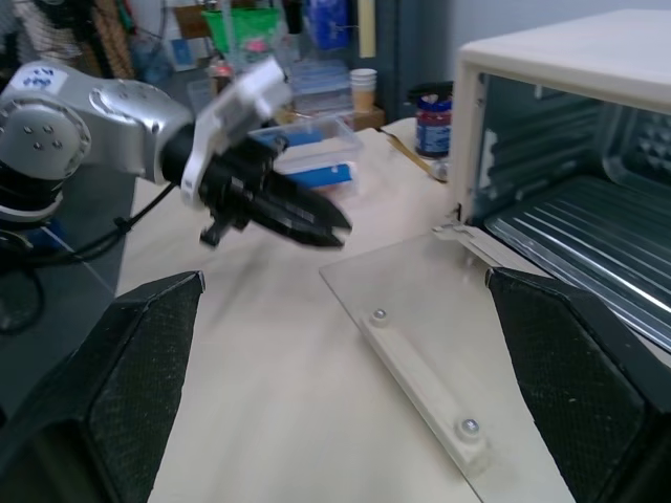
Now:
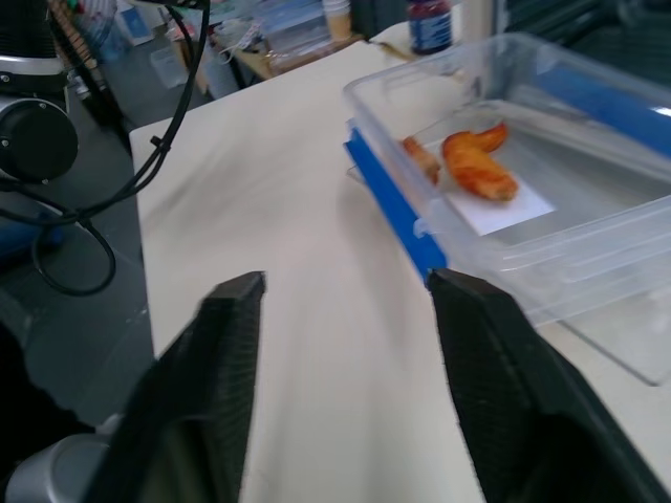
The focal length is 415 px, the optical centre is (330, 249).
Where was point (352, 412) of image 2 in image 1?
out of view
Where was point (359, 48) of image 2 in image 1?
[370, 134]
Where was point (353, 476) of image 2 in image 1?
out of view
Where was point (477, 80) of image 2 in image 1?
[459, 206]
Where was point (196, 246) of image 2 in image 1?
hidden
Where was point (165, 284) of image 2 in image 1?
hidden
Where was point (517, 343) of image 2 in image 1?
on the gripper
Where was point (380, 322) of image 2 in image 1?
[310, 439]
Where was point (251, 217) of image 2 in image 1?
[222, 293]
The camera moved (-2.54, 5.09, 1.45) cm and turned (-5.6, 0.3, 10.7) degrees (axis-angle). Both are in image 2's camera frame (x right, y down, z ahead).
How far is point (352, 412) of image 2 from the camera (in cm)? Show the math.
In image 1: out of view, so can't triangulate
Depth ~ 22.3 cm
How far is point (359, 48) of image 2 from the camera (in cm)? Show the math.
In image 1: (370, 134)
Lens distortion: small
With the camera's turn undone = (370, 134) rotated by (5.6, -0.3, -10.7) degrees = (342, 84)
Disparity in y = 84 - 48 = 36 px
Pixels from centre = 84 - 249 = -165 px
Depth = (focal length * move down - pixels from centre * move ahead) / disparity = (415 * 5.09 - (-165) * 1.45) / 36 = (2112.35 - (-239.25)) / 36 = 2351.6 / 36 = 65.3 cm
